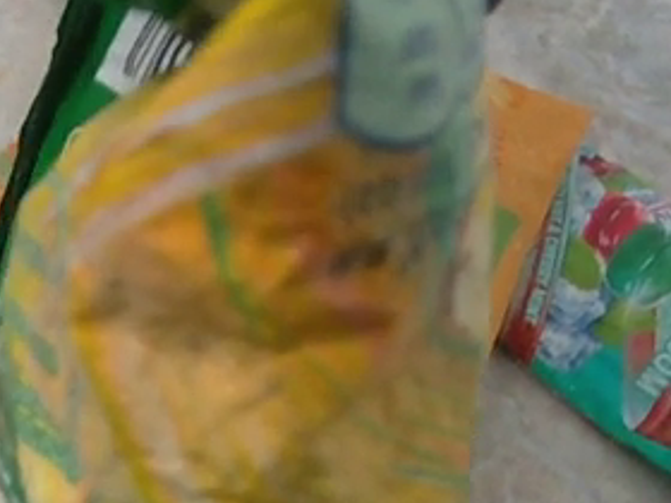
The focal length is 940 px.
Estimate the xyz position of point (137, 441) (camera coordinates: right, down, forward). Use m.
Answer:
(-0.012, 0.011, 0.055)

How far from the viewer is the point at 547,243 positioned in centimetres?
41.8

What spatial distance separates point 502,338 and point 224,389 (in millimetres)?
363

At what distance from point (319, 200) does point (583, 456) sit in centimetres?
36.4

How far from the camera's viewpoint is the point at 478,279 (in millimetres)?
64

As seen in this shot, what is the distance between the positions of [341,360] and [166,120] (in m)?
0.017

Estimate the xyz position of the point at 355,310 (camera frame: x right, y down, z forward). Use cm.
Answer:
(0.1, 0.3, 5.6)

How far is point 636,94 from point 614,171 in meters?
0.121

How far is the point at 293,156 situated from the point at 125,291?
0.042ft

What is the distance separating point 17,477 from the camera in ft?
0.202

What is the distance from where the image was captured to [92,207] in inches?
2.21

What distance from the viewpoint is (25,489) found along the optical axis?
0.200 ft

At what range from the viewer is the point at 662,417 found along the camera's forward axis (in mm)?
398

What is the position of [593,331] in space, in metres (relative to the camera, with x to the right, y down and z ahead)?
(0.105, 0.034, 0.409)

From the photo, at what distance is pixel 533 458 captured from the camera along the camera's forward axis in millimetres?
385

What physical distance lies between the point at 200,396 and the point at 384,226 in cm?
1.5

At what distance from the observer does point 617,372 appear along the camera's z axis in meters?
0.406

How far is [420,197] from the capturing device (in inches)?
2.26
